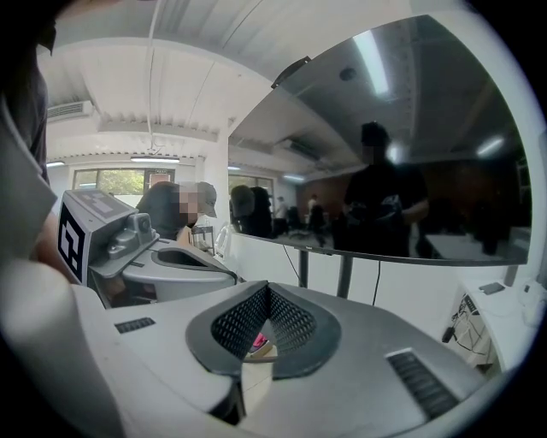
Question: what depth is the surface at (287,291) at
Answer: 0.09m.

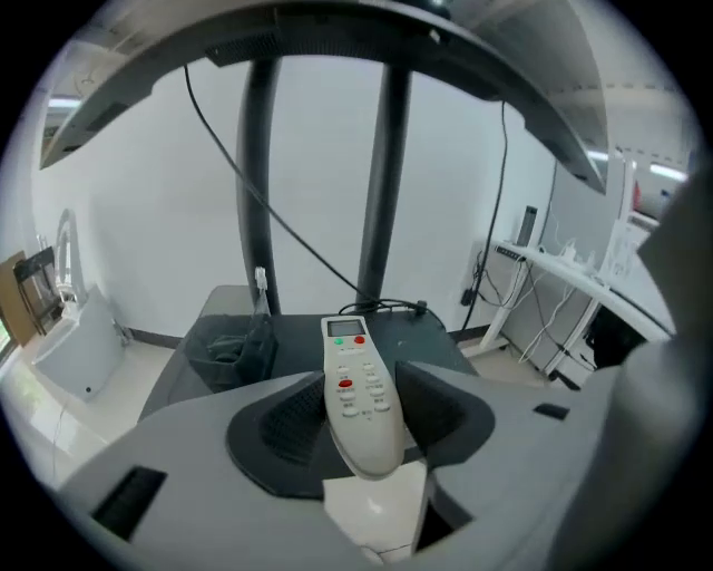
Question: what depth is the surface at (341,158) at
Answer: 0.51m.

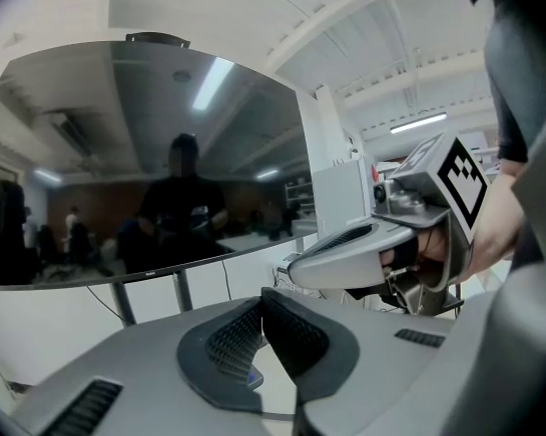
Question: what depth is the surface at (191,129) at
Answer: 0.32m.

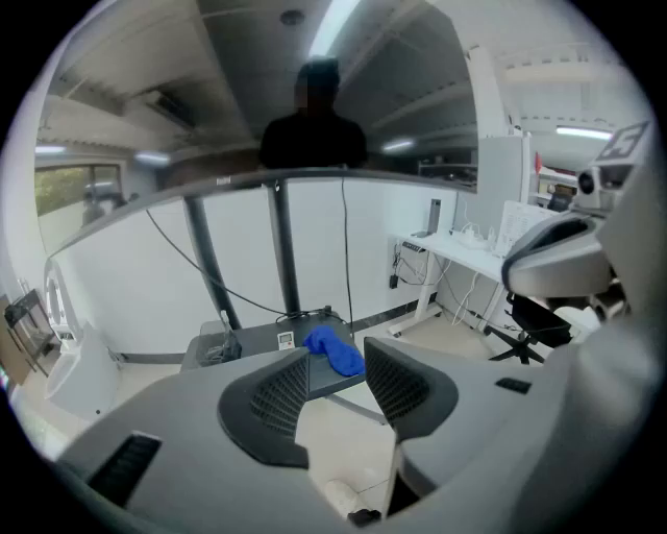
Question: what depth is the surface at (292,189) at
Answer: 0.70m.

